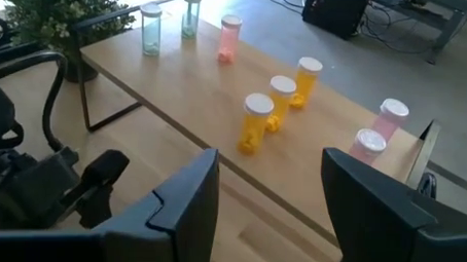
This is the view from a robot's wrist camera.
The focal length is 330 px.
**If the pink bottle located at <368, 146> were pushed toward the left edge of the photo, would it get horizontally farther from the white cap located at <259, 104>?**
no

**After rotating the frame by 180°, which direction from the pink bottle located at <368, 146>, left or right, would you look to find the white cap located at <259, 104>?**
right

